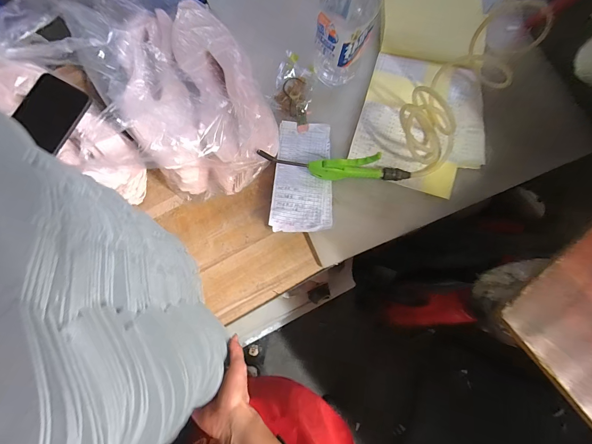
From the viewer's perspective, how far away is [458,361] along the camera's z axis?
4.435 ft

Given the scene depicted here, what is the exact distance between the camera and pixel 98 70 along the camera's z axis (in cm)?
44.8

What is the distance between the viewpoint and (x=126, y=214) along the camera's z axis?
31.2 cm

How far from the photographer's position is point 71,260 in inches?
8.39

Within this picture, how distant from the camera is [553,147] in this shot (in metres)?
0.563

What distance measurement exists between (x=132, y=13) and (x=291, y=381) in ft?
2.688

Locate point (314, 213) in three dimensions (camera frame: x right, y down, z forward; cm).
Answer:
(3.2, -1.4, 52.8)

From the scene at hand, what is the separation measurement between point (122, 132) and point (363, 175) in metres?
0.385

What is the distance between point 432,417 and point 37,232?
5.430 feet

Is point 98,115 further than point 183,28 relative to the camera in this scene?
No

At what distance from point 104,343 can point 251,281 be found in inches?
12.58

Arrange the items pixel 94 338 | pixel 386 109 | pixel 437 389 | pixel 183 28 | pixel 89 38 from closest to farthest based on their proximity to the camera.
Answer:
pixel 94 338 → pixel 89 38 → pixel 183 28 → pixel 386 109 → pixel 437 389

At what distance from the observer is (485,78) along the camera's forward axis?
0.552 meters

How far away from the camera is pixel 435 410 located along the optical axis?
4.495ft

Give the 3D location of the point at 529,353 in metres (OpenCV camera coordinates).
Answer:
(0.254, 0.143, 0.333)

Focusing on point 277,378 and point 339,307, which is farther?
point 339,307

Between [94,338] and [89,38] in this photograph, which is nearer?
[94,338]

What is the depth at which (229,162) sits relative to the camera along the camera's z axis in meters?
0.473

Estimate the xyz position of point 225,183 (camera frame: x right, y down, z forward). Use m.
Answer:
(-0.126, -0.069, 0.541)

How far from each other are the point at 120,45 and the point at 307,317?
942 mm

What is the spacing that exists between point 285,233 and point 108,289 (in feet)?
1.070

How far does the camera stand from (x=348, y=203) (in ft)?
1.869

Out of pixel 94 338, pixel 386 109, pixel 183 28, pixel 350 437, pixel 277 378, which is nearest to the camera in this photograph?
pixel 94 338
